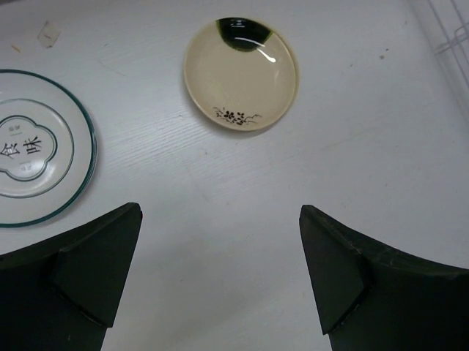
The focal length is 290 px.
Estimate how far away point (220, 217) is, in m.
0.385
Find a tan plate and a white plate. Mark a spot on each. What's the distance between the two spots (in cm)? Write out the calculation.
Tan plate: at (239, 66), depth ≈ 39.0 cm
White plate: at (47, 139), depth ≈ 34.2 cm
Offset in the image plane ≈ 25.5 cm
Depth offset = 39.0 - 34.2 = 4.8 cm
Distance = sqrt(offset in the image plane^2 + depth offset^2) = sqrt(25.5^2 + 4.8^2) = 25.9 cm
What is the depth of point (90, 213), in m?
0.356
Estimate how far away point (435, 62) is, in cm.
45.6
